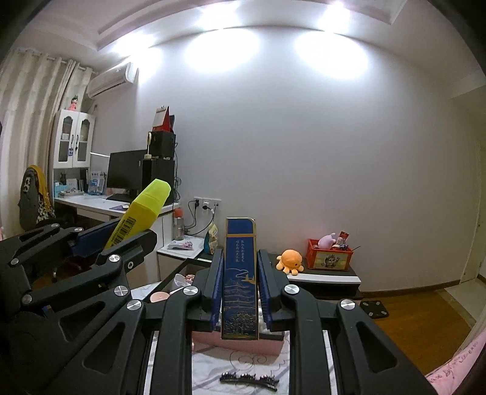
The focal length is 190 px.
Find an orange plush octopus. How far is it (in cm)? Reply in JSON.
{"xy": [291, 259], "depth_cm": 116.2}
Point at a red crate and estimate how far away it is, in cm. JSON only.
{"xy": [326, 259], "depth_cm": 119.3}
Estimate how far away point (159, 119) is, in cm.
123.7
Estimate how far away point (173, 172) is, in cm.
143.6
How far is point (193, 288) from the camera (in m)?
0.077
